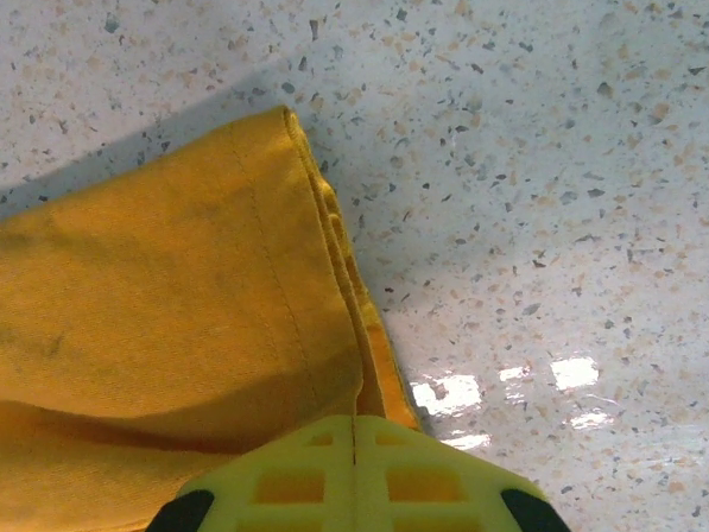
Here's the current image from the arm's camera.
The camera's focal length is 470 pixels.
> What distance is the surface at <366, 213> from the camera at? Round it. Reply in plain English.
13 cm from the camera.
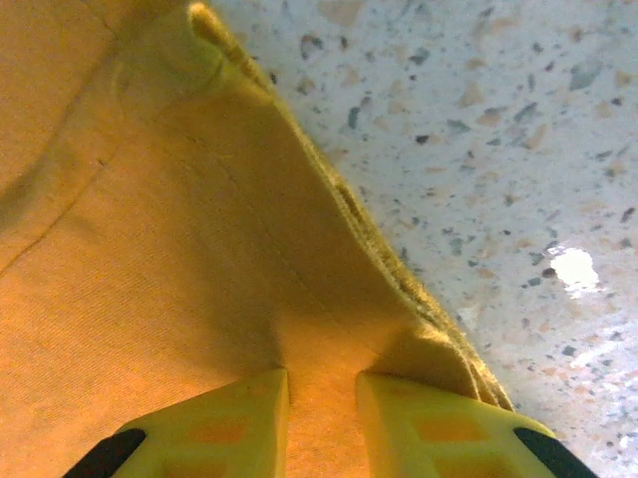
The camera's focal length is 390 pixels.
> What distance is the surface at <550, 49> from the camera at? Round it. Reply in plain English.
5 cm from the camera.
